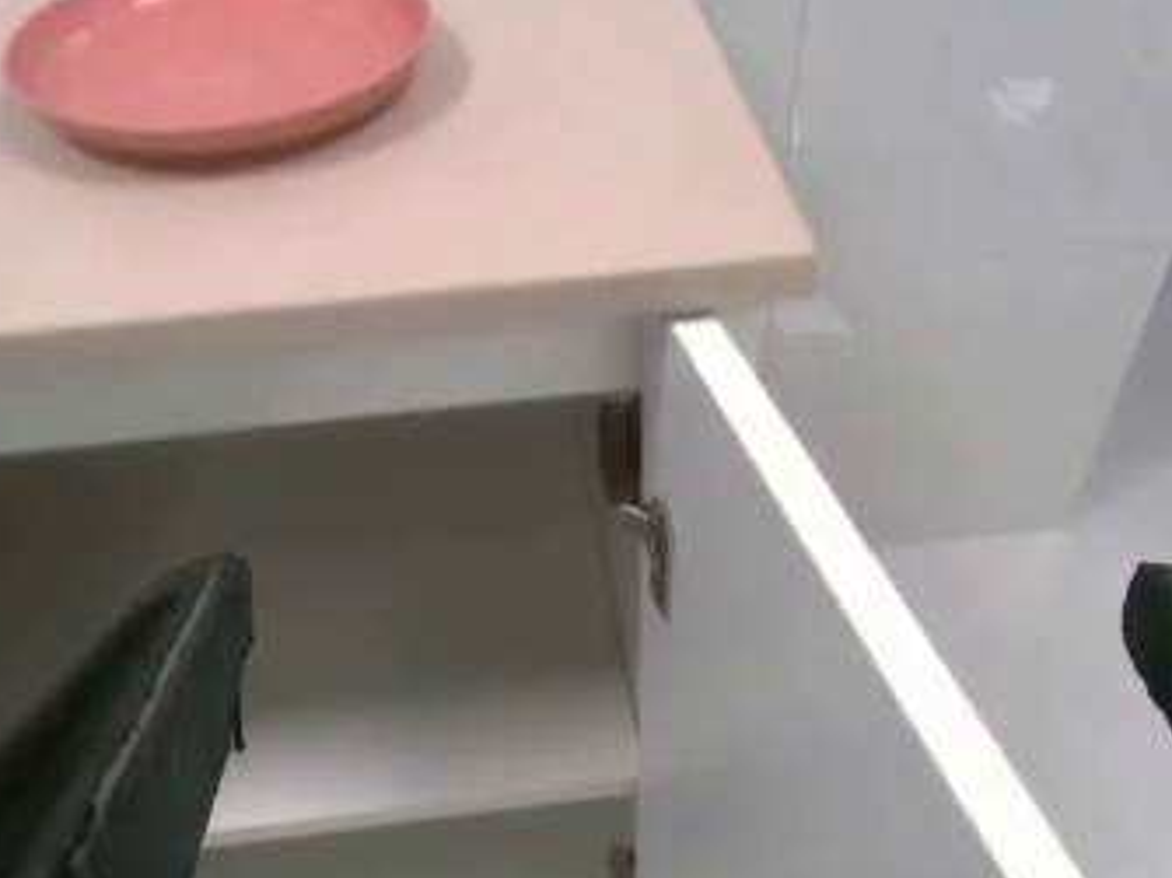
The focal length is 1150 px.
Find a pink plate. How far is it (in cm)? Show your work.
Position in the image: (169, 75)
Edge pixels: (8, 76), (404, 76)
Apparent size = 404 − 8 = 396 px
Real size ≈ 15.1 cm
Distance = focal length × real size ÷ apparent size = 1150 × 15.1 ÷ 396 = 43.9 cm
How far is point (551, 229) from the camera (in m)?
0.395
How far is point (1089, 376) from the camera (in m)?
1.257
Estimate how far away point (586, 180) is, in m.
0.409
